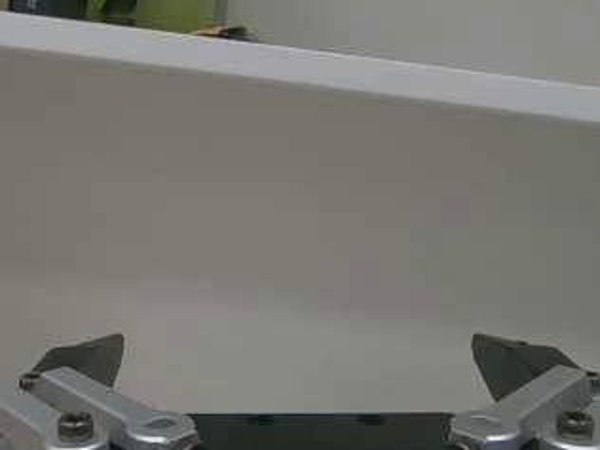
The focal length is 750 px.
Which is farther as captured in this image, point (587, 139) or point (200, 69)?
point (587, 139)

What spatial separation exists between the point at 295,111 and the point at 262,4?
9.3 cm

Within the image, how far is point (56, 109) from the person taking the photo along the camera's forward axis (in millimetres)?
628

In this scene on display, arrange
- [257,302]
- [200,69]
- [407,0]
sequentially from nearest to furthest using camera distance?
[200,69]
[407,0]
[257,302]

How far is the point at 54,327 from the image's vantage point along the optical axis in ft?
2.164

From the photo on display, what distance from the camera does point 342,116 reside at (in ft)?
2.089

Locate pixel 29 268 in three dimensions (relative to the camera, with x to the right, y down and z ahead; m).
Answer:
(-0.238, 0.038, 0.651)

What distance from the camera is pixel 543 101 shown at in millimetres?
399

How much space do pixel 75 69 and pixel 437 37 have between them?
1.011 ft

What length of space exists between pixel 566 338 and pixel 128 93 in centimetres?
43.7

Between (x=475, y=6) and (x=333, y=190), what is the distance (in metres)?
0.195

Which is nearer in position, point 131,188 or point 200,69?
point 200,69

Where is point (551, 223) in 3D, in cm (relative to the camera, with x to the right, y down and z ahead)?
(21.7, -0.2, 65.8)

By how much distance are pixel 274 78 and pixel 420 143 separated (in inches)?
10.78

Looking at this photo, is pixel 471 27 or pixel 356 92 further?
pixel 471 27

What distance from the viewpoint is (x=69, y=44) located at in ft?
1.290

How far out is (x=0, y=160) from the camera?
2.079ft

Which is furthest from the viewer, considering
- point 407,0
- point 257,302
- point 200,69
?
point 257,302

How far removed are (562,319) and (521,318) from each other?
0.037 metres

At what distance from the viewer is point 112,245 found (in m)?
0.649

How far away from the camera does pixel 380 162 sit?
64.4 cm

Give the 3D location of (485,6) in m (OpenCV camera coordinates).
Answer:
(0.155, -0.183, 0.623)

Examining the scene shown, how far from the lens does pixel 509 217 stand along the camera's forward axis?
656 mm
